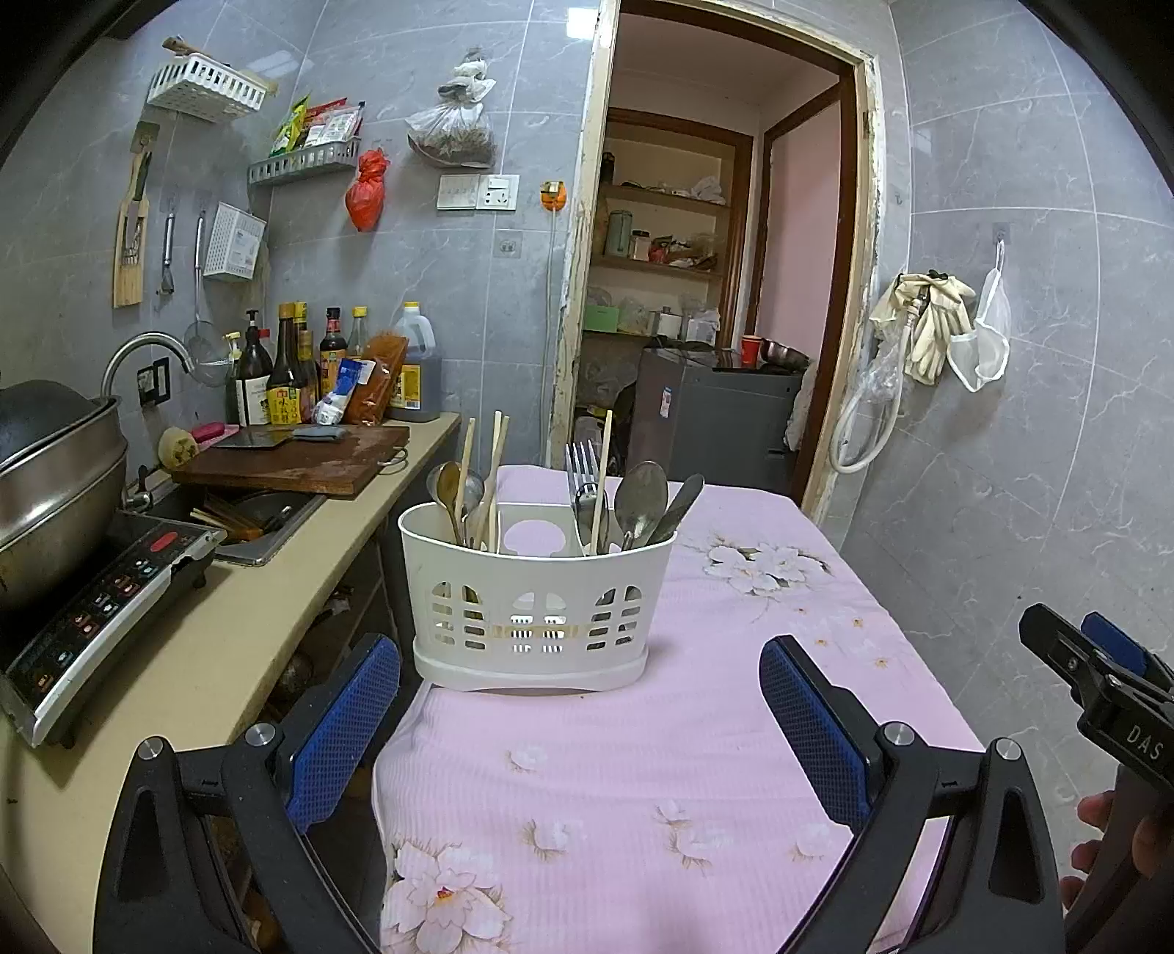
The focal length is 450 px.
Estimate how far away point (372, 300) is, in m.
0.84
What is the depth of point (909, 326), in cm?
73.9
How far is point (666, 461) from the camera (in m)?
1.46
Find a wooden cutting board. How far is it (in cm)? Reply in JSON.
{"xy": [340, 468], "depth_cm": 56.8}
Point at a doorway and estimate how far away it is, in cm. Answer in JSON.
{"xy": [853, 223], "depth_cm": 82.8}
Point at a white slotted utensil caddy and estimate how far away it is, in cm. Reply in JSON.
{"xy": [499, 621], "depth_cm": 28.7}
